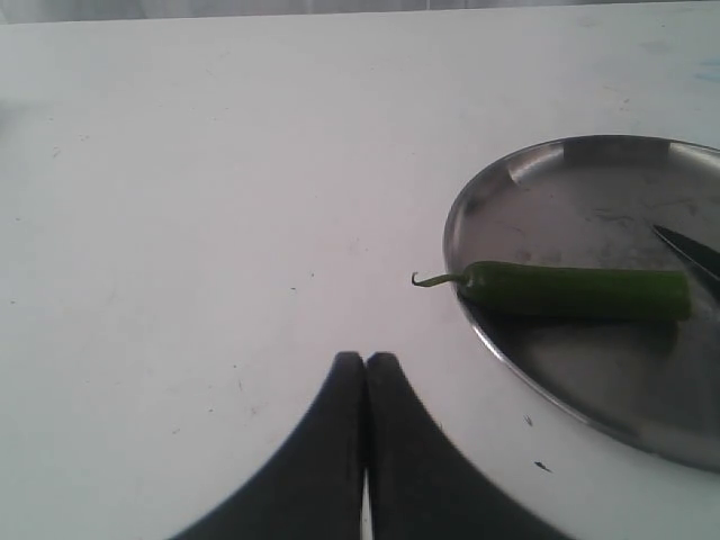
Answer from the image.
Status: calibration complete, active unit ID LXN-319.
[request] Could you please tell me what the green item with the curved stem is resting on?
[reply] A round metal plate
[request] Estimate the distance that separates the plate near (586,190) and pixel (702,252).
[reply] about 81 mm
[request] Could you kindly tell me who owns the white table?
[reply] I'm sorry, the photo doesn't show who owns the table.
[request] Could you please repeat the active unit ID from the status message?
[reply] LXN-319
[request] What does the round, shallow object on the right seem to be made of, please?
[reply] Metal
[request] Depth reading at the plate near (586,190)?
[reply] about 381 mm
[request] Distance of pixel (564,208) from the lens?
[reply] about 365 mm
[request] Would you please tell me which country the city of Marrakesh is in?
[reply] Morocco
